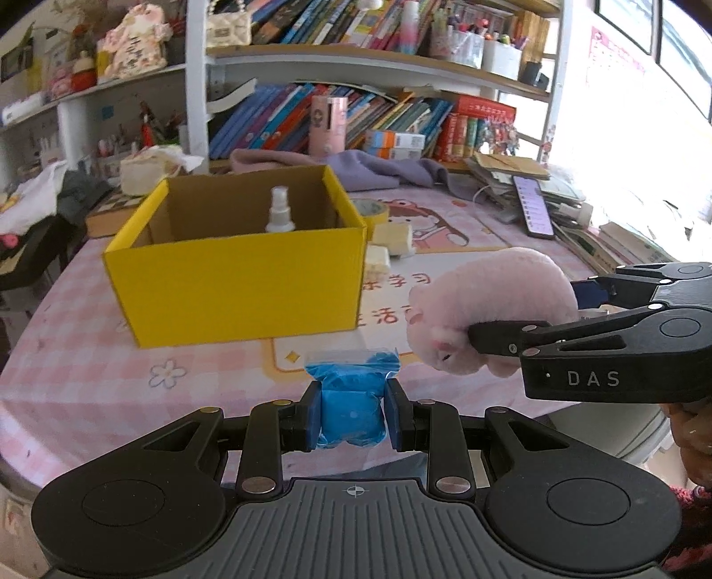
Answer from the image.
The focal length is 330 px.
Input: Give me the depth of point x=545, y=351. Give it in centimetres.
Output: ~11.0 centimetres
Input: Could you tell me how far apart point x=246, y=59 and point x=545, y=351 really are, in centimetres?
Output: ~86.7 centimetres
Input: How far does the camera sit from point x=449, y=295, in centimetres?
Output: ~18.4 centimetres
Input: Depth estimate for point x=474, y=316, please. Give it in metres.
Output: ~0.177 metres
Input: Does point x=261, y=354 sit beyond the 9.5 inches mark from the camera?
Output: yes
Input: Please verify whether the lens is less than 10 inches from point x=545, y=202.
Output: no
